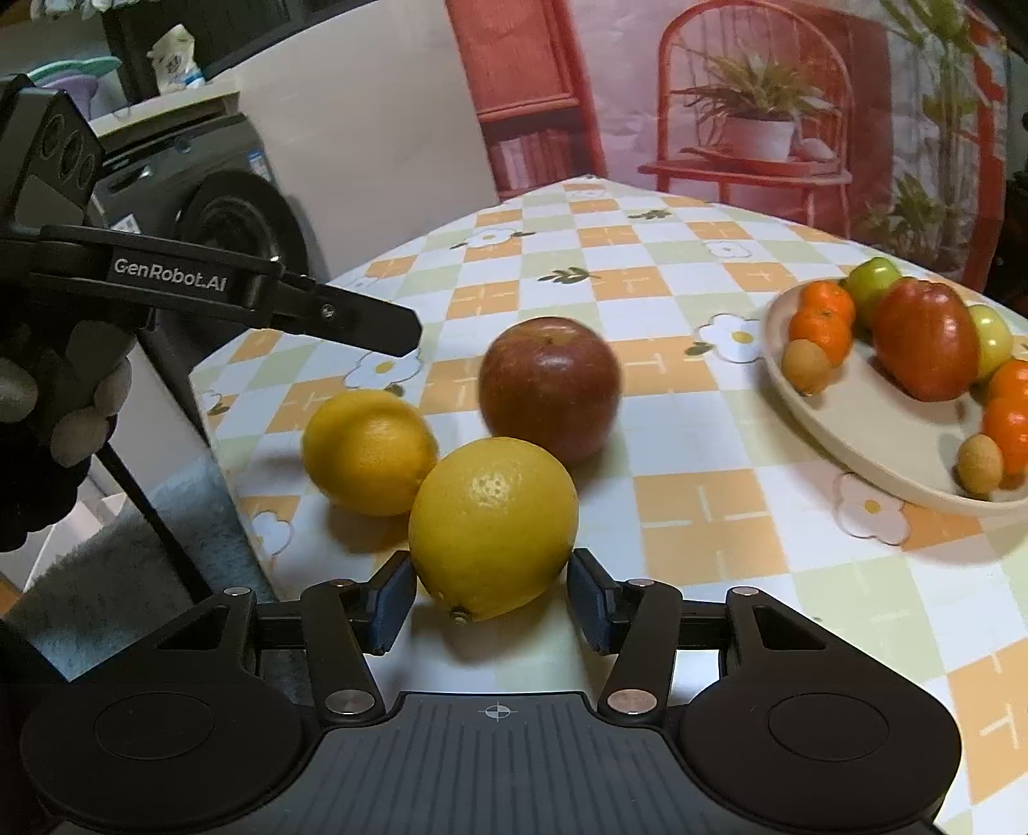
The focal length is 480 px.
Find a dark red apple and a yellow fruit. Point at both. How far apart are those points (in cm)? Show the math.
Dark red apple: at (547, 375), depth ≈ 17.8 cm
Yellow fruit: at (494, 517), depth ≈ 12.0 cm
Gap across the image ≈ 4.9 cm
Depth gap = 17.8 - 12.0 = 5.8 cm
Total distance = √(gap across the image² + depth gap²) = √(4.9² + 5.8²) = 7.6 cm
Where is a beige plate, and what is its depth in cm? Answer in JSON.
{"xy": [897, 442], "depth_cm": 16.8}
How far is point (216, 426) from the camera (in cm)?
31.5
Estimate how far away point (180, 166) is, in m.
0.750
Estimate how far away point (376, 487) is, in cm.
18.5
